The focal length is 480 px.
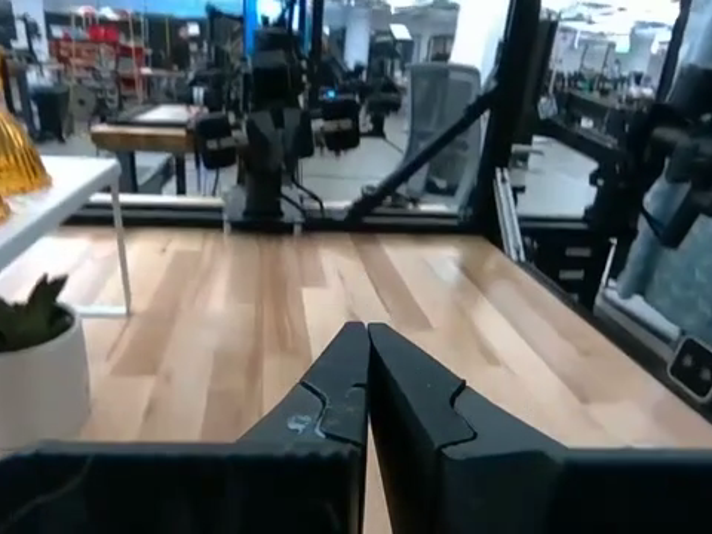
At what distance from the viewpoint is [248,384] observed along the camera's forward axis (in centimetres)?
39.7

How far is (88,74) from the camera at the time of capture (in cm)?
291.9

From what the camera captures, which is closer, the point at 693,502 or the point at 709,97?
the point at 693,502

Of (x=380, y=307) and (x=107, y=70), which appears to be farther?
(x=107, y=70)

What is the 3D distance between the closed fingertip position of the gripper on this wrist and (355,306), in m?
0.46

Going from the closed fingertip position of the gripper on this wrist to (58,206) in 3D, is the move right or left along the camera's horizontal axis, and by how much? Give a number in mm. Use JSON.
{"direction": "left", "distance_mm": 200}

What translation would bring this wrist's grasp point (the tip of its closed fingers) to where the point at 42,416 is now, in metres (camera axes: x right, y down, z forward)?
(-0.213, 0.080, 0.196)

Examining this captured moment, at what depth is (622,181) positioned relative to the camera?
0.86m

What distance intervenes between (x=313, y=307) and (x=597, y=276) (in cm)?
63.9

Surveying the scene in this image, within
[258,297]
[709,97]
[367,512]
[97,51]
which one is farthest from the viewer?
[97,51]

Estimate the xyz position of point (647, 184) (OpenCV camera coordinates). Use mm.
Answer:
(507, -143, 868)

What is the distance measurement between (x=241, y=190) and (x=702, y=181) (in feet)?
2.28

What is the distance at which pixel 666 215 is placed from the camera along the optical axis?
2.680 ft

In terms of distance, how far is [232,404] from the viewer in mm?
371

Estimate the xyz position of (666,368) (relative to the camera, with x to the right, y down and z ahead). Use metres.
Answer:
(0.289, 0.095, 0.463)

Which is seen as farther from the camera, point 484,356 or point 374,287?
point 374,287

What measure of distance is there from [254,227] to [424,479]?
0.74m

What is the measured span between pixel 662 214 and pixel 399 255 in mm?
455

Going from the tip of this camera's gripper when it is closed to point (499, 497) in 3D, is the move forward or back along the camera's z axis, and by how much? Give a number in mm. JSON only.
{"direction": "back", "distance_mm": 66}

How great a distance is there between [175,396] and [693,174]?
77.5 cm

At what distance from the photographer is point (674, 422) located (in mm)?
409

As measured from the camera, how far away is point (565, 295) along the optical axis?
64.3cm

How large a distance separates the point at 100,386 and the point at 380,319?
11.42 inches

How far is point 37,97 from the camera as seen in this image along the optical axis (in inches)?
109.85

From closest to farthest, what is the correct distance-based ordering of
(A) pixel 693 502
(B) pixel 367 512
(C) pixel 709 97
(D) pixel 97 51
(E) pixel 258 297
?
(A) pixel 693 502, (B) pixel 367 512, (E) pixel 258 297, (C) pixel 709 97, (D) pixel 97 51

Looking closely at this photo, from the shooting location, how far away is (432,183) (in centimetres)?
89.1

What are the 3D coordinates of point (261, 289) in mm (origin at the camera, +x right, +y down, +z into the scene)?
(-116, 28, 582)
